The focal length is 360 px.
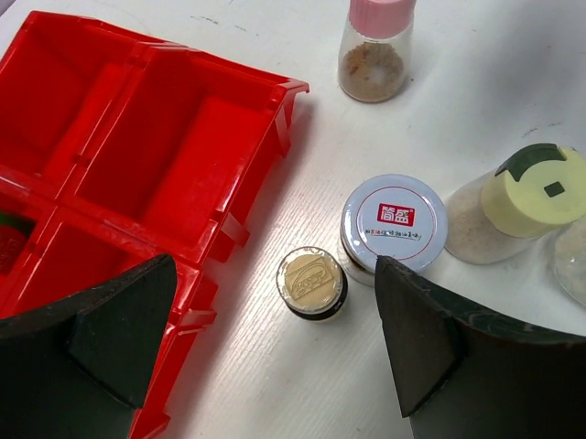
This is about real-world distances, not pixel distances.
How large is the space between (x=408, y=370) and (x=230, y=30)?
0.37 meters

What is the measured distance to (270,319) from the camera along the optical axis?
29.7 cm

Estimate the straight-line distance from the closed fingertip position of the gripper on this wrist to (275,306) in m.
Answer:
0.16

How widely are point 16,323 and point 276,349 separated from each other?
0.768 ft

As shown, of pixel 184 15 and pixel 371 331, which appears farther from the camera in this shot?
pixel 184 15

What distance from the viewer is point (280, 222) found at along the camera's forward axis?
0.32m

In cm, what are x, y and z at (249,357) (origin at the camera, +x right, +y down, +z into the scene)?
(-3.0, 10.9, 29.2)

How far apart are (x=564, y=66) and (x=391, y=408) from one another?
33.2cm

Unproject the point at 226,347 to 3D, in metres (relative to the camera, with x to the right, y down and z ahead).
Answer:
(-0.049, 0.103, 0.296)

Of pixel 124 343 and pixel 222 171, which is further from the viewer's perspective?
pixel 222 171

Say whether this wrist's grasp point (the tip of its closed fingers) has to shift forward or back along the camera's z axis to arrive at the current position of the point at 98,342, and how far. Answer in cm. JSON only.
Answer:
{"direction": "back", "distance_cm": 6.0}

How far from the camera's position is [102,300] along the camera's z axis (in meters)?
0.09

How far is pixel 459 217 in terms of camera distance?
0.862 feet

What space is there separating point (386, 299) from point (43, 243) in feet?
0.79

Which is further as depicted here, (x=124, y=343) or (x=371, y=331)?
(x=371, y=331)

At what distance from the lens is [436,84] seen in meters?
0.33

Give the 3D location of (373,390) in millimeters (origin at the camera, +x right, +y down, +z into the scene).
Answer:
(67, 129, 275)

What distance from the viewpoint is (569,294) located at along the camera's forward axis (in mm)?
274

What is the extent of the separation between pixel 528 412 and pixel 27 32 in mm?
407

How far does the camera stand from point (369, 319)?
0.29 m

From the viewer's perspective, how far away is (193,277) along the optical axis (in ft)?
0.76

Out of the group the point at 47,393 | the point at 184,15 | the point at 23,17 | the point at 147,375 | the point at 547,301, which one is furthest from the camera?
the point at 23,17

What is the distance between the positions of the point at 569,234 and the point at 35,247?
1.297 feet

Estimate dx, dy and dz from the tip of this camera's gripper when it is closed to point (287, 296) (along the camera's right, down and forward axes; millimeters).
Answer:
(6, 14, 1)

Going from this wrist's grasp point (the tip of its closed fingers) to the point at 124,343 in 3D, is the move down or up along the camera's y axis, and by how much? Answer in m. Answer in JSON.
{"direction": "down", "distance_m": 0.018}

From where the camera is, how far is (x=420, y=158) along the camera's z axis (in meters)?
0.32

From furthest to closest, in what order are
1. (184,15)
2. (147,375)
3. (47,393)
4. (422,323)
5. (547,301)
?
1. (184,15)
2. (547,301)
3. (147,375)
4. (422,323)
5. (47,393)
